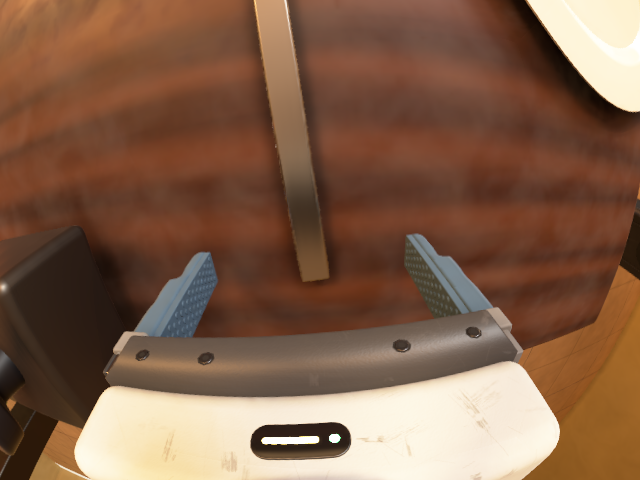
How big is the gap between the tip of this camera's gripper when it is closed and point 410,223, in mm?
67

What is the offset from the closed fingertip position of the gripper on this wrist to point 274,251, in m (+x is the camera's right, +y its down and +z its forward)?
(-0.022, -0.004, 0.016)

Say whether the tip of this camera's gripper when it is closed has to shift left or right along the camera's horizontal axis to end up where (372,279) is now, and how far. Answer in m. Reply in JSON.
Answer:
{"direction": "right", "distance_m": 0.041}

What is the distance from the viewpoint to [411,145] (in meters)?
0.155

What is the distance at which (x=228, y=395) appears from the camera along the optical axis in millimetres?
59

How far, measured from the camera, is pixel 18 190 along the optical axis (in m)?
0.147

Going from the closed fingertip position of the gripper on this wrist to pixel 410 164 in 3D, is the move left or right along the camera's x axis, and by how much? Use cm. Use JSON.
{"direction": "right", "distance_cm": 5.9}

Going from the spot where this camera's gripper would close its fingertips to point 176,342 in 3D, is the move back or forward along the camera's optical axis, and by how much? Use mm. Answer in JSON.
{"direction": "back", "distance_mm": 90}

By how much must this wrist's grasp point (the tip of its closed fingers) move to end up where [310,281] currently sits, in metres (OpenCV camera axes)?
(0.000, 0.016, 0.026)

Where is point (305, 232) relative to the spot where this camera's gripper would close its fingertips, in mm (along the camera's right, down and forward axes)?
(-2, -15, 3)

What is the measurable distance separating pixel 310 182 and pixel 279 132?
32mm

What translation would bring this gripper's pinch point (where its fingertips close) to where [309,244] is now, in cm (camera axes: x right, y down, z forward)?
(0.0, -0.8, 0.6)

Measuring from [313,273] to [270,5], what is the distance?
15.5 centimetres

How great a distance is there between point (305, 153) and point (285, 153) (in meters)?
0.010

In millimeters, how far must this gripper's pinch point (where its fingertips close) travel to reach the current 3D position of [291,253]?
20

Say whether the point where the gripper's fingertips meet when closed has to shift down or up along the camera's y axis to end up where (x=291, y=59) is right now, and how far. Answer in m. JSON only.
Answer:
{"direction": "up", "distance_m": 0.102}

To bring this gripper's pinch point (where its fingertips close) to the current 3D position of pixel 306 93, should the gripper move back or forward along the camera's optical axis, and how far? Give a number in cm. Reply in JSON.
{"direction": "back", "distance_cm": 2.2}

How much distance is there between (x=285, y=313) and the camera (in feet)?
0.655

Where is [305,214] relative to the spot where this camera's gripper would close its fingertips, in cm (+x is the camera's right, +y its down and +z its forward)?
(-0.2, -2.5, -0.2)

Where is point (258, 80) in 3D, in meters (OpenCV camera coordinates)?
(-0.033, -0.085, 0.137)
